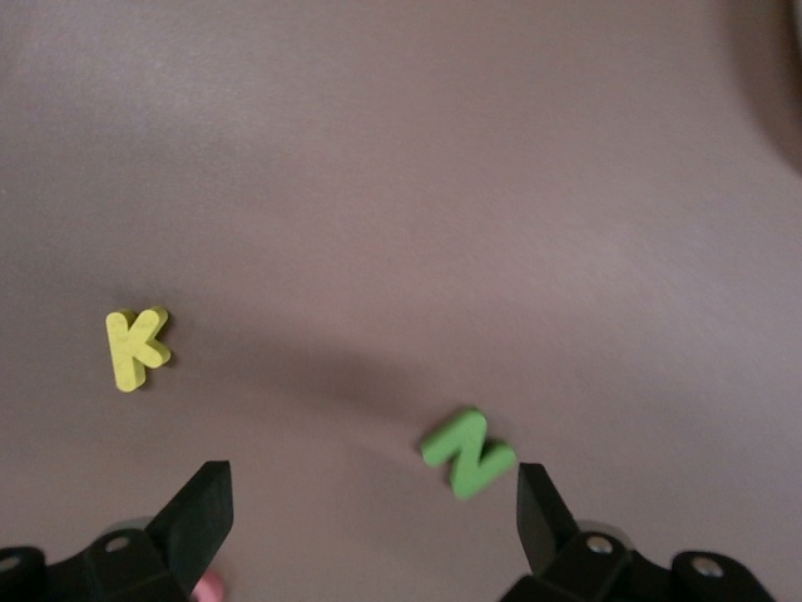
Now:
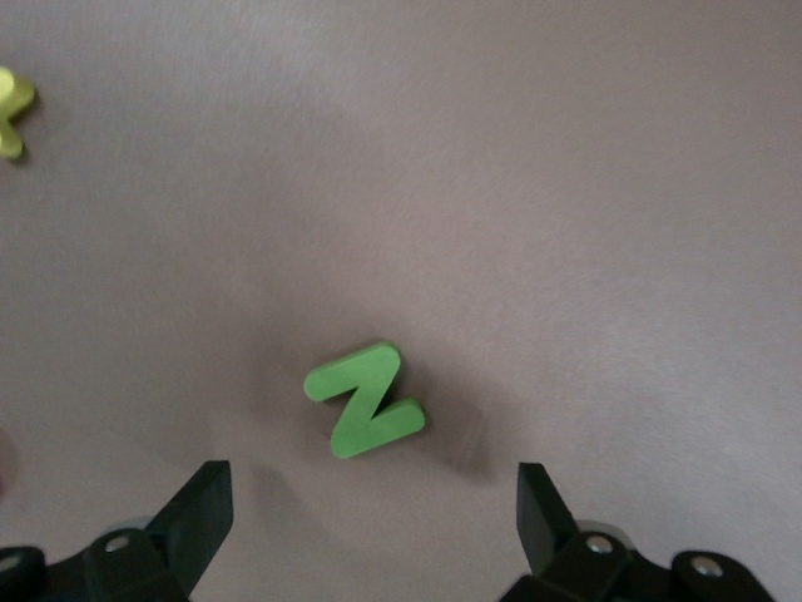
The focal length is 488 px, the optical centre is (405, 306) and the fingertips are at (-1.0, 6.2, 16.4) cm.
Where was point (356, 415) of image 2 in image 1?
[466, 467]
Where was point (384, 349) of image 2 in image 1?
[472, 416]
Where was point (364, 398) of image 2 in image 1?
[468, 453]
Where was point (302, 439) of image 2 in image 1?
[434, 493]
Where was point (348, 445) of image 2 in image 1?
[467, 490]
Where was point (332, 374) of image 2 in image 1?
[441, 444]
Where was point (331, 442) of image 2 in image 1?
[454, 491]
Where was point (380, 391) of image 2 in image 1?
[478, 445]
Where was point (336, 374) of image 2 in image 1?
[443, 443]
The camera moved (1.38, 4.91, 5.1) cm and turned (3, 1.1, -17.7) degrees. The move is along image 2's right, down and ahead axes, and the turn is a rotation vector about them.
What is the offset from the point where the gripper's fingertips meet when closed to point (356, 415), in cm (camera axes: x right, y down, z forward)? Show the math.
Match in image 1: (466, 467)
Lens distortion: small
With the camera's turn undone = (466, 467) rotated by (-3, -1.1, 17.7) degrees = (401, 505)
Disparity in y = 505 - 415 = 90 px
Pixels from centre = 505 - 306 = 199 px
Depth = (focal length * move down - pixels from centre * move ahead) / disparity = (488 * 4.91 - 199 * 5.1) / 90 = (2396.08 - 1014.9) / 90 = 1381.18 / 90 = 15.3 cm
Right of the camera = (x - centre x) * depth / focal length = (356 - 405) * 15.3 / 488 = -1.5 cm
Down from the camera = (y - centre y) * depth / focal length = (415 - 306) * 15.3 / 488 = 3.4 cm
Offset = (right, down, depth) - fingertips = (-1.5, 3.4, 15.3) - (-1.0, 6.2, 16.4) = (-0.5, -2.8, -1.1) cm
Would closing now pinch that exact spot? no
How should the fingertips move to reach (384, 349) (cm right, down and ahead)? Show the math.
Match in image 1: (472, 416)
Lens distortion: small
With the camera's turn undone = (472, 416) rotated by (-3, -1.1, 17.7) degrees = (423, 457)
Disparity in y = 457 - 349 = 108 px
Pixels from centre = 457 - 306 = 151 px
Depth = (focal length * move down - pixels from centre * move ahead) / disparity = (488 * 4.91 - 151 * 5.1) / 108 = (2396.08 - 770.1) / 108 = 1625.98 / 108 = 15.1 cm
Right of the camera = (x - centre x) * depth / focal length = (384 - 405) * 15.1 / 488 = -0.6 cm
Down from the camera = (y - centre y) * depth / focal length = (349 - 306) * 15.1 / 488 = 1.3 cm
Offset = (right, down, depth) - fingertips = (-0.6, 1.3, 15.1) - (-1.0, 6.2, 16.4) = (0.4, -4.9, -1.3) cm
Would closing now pinch that exact spot? no
